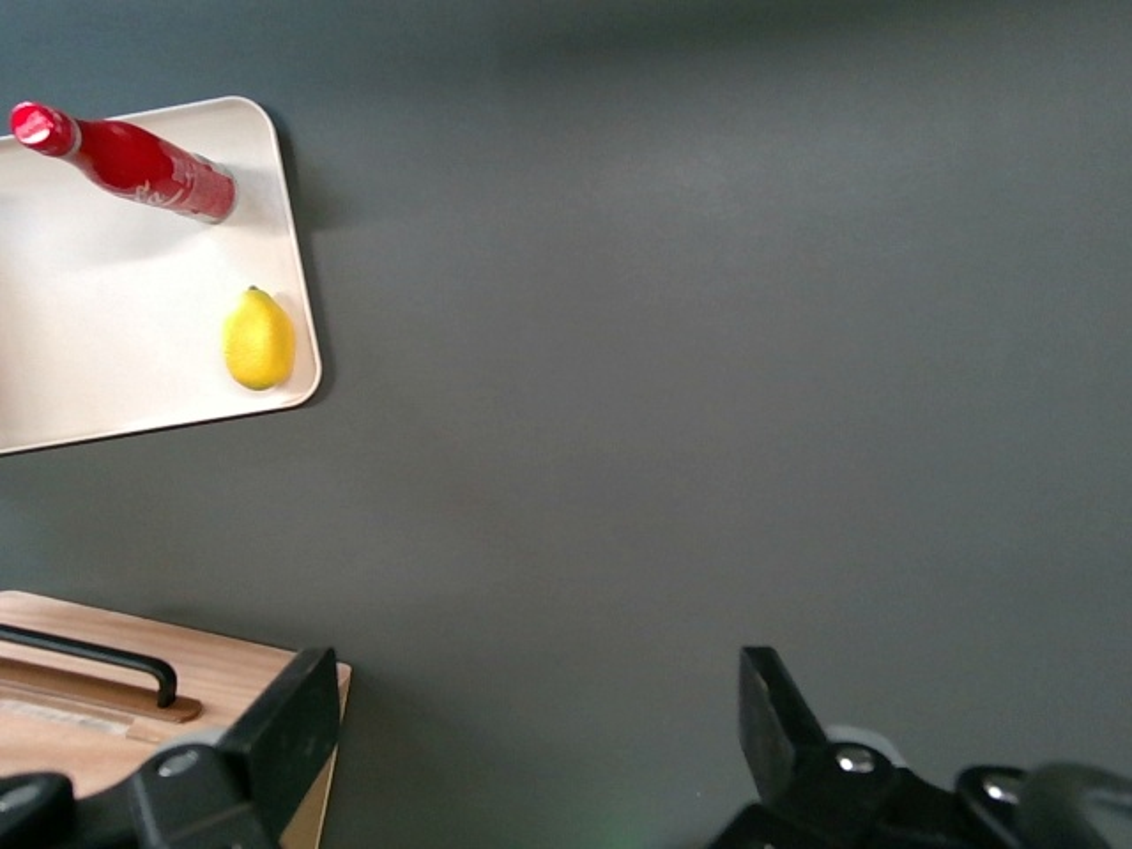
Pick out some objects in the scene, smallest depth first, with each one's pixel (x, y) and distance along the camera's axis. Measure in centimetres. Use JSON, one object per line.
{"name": "red bottle", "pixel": [126, 160], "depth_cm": 45.1}
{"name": "wooden box", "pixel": [85, 720], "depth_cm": 49.8}
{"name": "yellow lemon", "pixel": [259, 336], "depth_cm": 56.0}
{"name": "white tray", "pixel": [112, 310], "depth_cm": 59.5}

